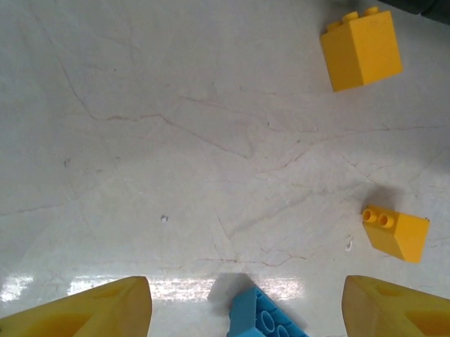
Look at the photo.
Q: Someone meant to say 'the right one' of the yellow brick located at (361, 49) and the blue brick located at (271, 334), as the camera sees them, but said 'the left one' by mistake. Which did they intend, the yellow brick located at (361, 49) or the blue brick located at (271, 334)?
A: the yellow brick
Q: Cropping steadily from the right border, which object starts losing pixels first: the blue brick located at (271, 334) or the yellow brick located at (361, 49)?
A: the yellow brick
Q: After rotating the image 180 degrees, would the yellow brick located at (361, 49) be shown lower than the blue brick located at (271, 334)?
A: yes
